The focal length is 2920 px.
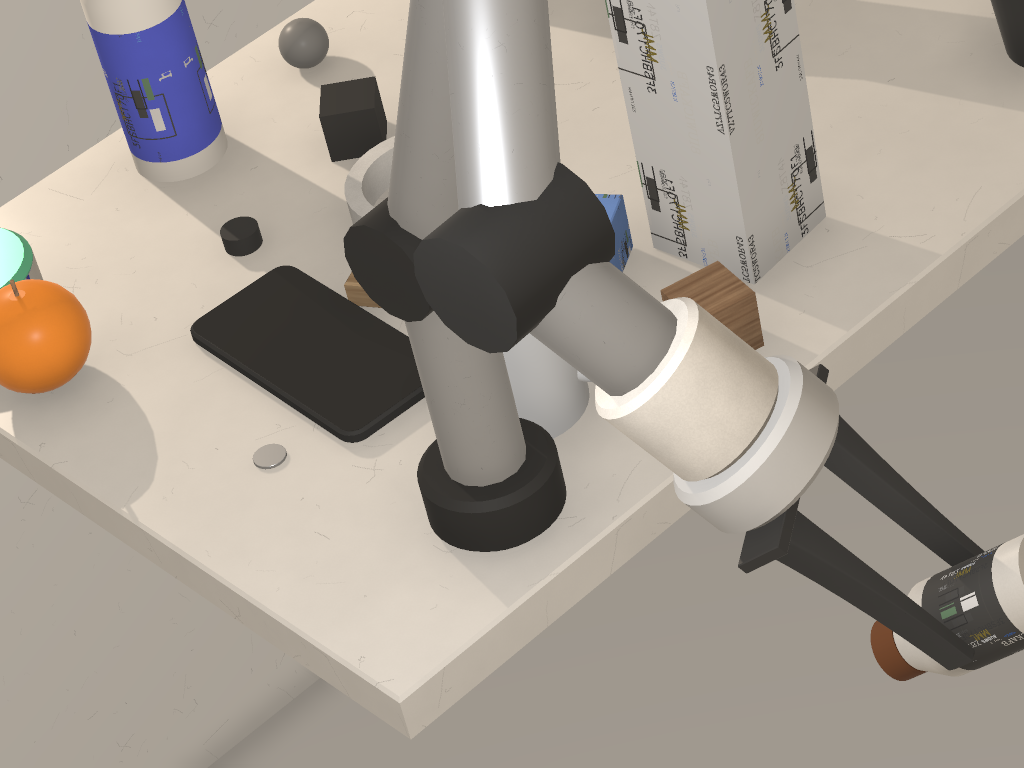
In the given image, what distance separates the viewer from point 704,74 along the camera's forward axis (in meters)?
1.52

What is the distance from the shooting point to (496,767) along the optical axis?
2.58m

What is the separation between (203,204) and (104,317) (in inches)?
4.30

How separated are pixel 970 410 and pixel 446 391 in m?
1.47

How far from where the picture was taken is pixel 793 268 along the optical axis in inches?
63.20

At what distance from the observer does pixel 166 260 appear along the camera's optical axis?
1.72 m

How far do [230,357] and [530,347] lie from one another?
212 millimetres

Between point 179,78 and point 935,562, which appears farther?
point 935,562

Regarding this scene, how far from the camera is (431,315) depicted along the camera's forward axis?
1.39m

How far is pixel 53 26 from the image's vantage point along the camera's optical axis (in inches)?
87.04

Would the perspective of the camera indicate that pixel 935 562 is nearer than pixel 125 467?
No

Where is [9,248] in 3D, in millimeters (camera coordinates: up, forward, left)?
(79, 1698, 292)

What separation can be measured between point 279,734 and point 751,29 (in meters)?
1.29

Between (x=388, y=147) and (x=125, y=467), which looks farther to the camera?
(x=388, y=147)

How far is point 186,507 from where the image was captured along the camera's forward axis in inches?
60.95

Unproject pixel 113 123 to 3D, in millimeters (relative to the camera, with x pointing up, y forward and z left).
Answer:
(204, 2287, 312)

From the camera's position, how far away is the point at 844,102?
1714 mm

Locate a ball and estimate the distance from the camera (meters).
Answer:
(303,43), 1.827 meters

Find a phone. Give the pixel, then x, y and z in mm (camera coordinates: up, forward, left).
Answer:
(315, 352), at (17, 1615, 109)
